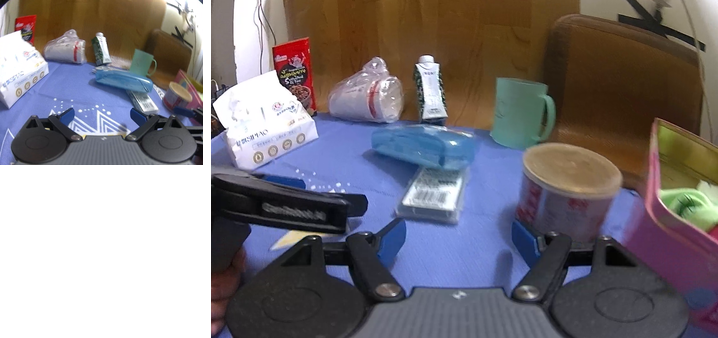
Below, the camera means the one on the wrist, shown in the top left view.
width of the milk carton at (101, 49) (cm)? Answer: 5.6cm
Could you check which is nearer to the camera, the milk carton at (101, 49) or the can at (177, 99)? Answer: Looks like the can.
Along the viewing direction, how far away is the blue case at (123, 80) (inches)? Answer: 8.5in.
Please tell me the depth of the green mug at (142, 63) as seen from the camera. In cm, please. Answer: I'd say 33.4cm.
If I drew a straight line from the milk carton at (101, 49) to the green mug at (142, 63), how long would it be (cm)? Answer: Around 16.2cm, point to point.
